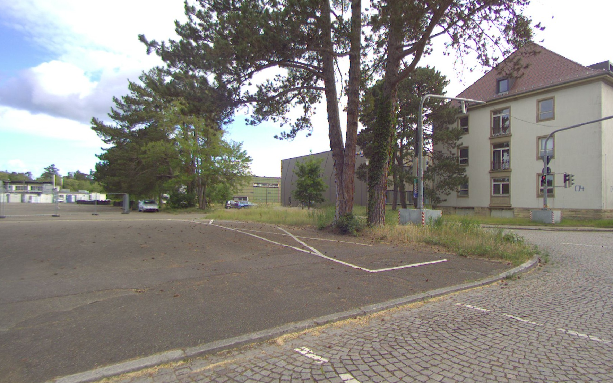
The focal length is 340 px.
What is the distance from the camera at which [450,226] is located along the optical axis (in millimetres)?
13036

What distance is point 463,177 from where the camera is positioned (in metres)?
35.2

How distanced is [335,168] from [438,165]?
24.4 m

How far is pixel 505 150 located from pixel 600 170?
35.0ft

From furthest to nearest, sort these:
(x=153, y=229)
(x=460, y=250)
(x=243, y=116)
1. (x=243, y=116)
2. (x=153, y=229)
3. (x=460, y=250)

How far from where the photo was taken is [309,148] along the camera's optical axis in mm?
45547

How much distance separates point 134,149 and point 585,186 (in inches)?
1823

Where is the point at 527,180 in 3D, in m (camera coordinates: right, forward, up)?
(21.86, 33.70, 1.03)

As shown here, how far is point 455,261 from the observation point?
25.8ft

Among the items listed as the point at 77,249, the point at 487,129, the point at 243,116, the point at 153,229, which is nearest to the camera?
the point at 77,249

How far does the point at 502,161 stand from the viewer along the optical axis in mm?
39096

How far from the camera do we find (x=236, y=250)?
8659 millimetres

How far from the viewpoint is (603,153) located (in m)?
30.0

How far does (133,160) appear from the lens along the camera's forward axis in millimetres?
40854

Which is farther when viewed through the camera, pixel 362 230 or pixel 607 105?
pixel 607 105

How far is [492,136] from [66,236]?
127ft

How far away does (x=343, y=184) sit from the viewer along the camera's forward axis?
14134 mm

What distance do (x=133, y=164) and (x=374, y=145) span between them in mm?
44146

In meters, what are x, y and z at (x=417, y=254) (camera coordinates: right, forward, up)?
(2.80, 8.55, -1.53)

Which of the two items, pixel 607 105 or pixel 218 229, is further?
pixel 607 105

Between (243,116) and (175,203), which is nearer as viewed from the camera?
(243,116)

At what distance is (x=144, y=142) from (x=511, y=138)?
43.2 m

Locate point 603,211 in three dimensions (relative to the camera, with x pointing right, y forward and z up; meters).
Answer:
(25.84, 29.73, -1.73)
